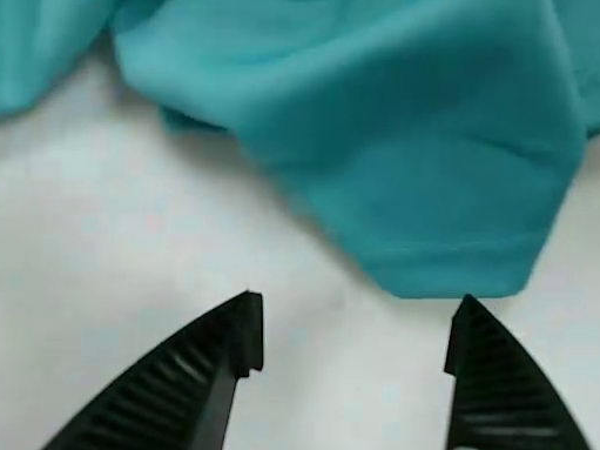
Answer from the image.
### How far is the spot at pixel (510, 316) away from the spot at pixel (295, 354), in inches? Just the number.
2.8

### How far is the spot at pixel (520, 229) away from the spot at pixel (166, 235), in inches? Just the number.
4.5

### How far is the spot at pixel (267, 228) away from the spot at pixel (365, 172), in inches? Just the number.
1.5

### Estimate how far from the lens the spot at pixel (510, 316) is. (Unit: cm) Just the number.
17.2

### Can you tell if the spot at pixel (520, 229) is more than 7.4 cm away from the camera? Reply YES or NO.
YES

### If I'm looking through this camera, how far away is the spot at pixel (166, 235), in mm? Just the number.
179

